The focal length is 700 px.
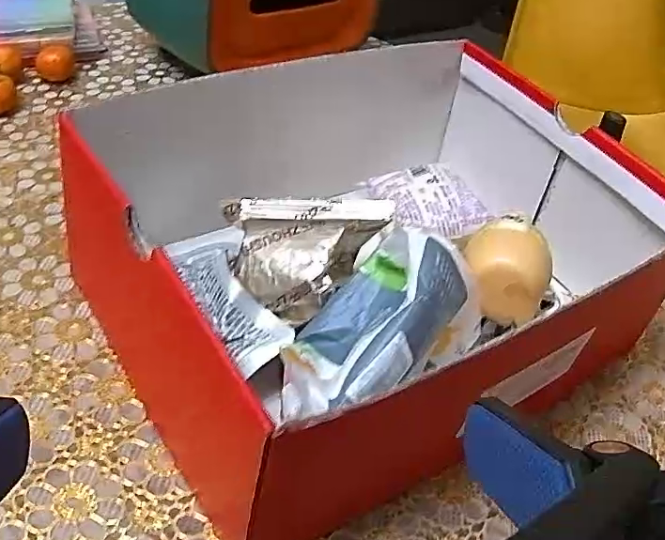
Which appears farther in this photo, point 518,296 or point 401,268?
point 518,296

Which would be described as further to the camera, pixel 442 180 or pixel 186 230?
pixel 442 180

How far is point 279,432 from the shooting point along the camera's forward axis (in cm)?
20.2

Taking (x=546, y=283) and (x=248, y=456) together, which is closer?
(x=248, y=456)

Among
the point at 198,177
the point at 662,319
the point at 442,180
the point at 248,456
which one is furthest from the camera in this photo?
the point at 442,180

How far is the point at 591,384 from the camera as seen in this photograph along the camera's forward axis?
38.4 centimetres

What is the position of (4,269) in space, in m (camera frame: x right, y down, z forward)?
(-0.189, 0.001, 0.377)

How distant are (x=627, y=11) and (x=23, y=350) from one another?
0.57 meters

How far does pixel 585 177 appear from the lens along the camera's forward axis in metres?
0.40

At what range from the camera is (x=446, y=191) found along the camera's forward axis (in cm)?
49.1

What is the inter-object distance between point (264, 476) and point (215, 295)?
0.473 ft

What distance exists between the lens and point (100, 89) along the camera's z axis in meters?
0.54

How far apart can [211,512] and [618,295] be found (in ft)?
0.65

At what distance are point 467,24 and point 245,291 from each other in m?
2.23

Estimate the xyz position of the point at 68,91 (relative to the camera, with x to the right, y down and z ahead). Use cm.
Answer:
(-21.5, -14.7, 53.6)

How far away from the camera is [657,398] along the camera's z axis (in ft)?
1.26

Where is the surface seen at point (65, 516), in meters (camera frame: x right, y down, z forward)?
(-0.112, 0.108, 0.275)

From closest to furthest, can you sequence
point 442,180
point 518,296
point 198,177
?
point 518,296
point 198,177
point 442,180

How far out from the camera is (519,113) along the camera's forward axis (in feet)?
1.41

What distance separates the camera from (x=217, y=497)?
26.4 centimetres

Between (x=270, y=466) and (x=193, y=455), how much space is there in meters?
0.07

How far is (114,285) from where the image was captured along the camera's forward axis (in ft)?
1.01
